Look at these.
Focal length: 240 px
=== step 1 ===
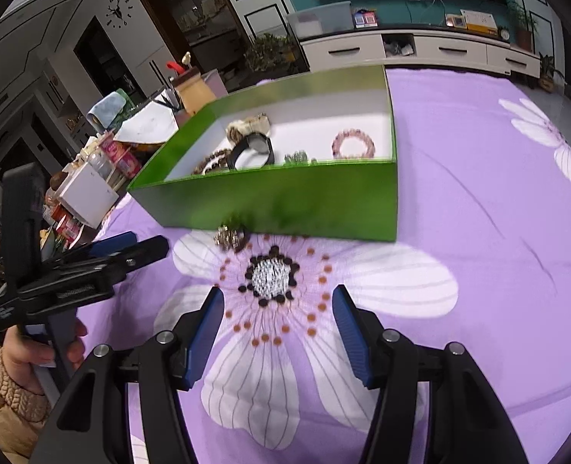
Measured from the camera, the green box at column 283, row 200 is 6 inches away.
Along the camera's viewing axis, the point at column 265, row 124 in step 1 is 12 inches out.
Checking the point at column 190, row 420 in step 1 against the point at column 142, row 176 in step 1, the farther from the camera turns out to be the point at column 142, row 176 in step 1.
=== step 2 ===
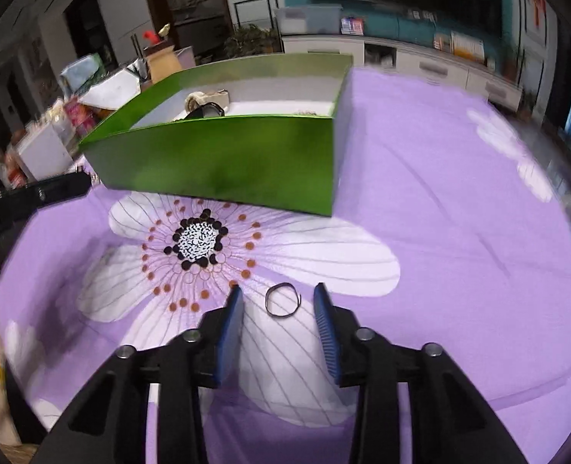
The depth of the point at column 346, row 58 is 9 inches.
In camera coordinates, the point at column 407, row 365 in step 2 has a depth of 3 inches.
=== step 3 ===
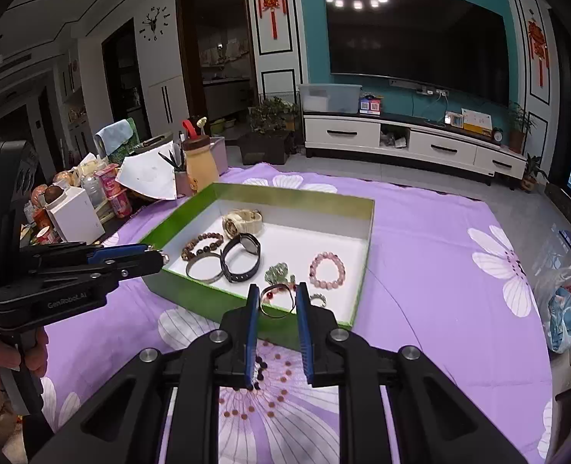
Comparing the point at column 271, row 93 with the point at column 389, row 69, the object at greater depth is the point at column 271, row 93.
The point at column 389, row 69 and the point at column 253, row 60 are 48 inches apart.
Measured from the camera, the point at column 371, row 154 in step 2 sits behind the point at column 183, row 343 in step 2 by 5 inches.
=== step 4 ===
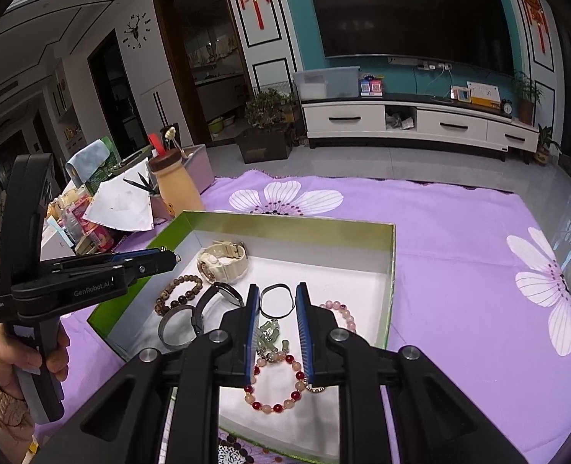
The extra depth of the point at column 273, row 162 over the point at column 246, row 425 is 62 inches.
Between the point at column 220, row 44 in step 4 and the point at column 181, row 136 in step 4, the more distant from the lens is the point at column 220, row 44 in step 4.
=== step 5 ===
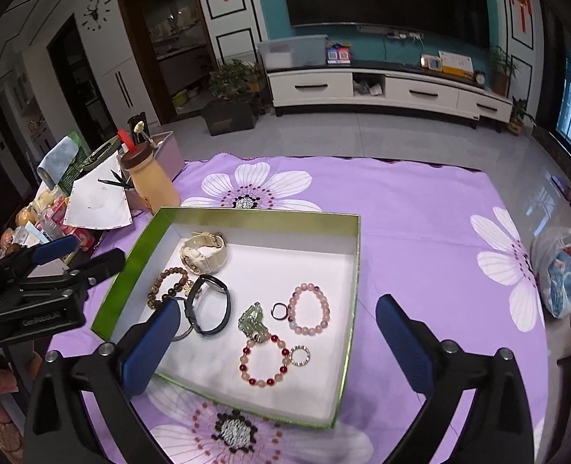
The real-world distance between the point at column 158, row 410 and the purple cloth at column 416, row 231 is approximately 16 inches.
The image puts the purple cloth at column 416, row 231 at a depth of 12 inches.
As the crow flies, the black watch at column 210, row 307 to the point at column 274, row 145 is 52 inches.
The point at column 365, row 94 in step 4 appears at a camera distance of 57 inches.
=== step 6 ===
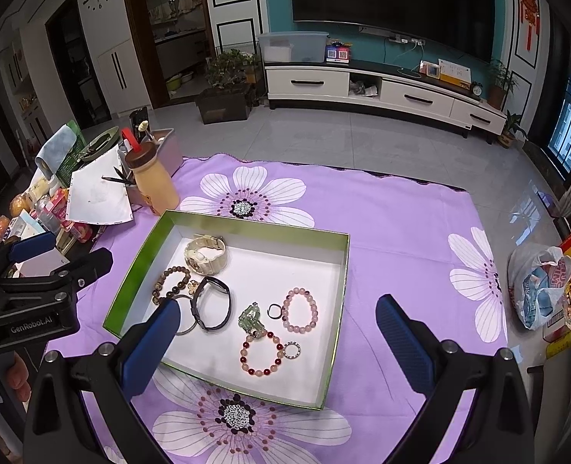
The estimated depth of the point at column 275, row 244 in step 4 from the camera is 11 inches.
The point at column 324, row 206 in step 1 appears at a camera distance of 6 inches.
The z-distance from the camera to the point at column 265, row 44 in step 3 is 65 inches.
